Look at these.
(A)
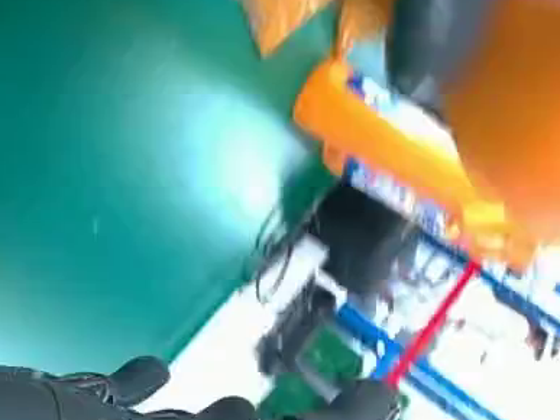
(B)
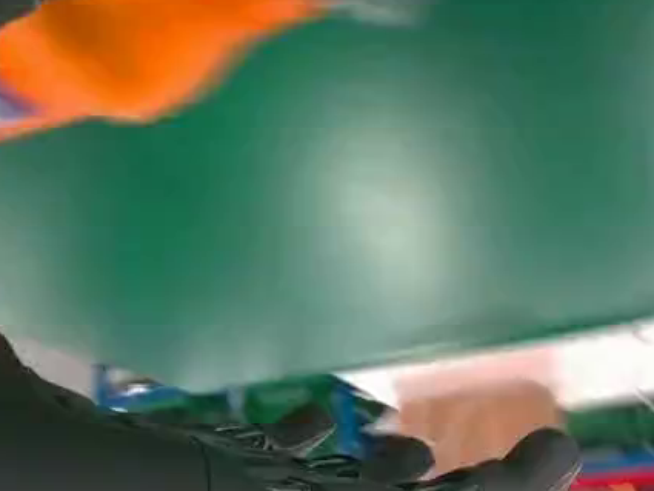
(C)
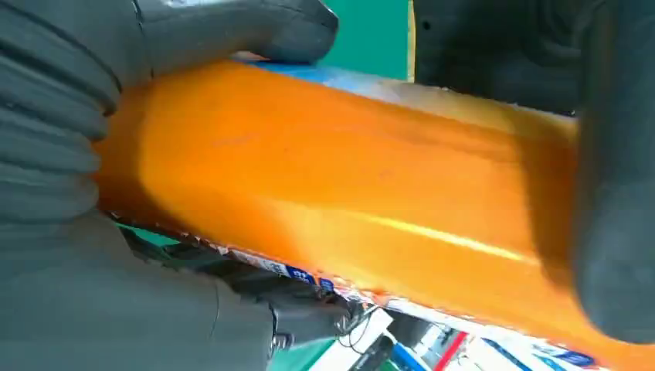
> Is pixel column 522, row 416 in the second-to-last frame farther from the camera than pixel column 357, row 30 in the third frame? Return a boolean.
true
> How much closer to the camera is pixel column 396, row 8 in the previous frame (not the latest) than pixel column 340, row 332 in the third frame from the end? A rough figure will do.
211 cm
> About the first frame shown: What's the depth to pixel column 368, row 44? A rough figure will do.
64 cm
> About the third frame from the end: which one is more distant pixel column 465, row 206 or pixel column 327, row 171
pixel column 327, row 171
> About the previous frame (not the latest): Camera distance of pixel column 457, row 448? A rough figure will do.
87 cm
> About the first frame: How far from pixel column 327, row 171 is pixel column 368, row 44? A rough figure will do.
17 cm
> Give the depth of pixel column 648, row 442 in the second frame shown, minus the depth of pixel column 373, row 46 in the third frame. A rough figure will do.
166 cm
